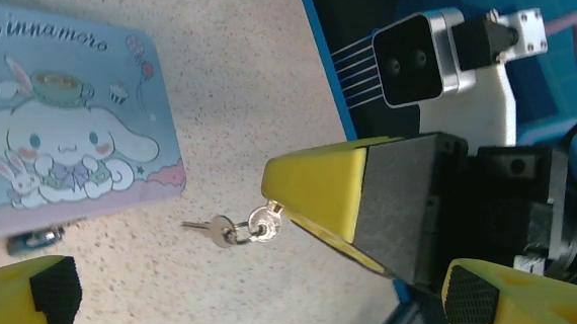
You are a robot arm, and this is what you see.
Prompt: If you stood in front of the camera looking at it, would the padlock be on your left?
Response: no

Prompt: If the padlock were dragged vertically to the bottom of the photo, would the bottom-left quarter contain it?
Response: yes

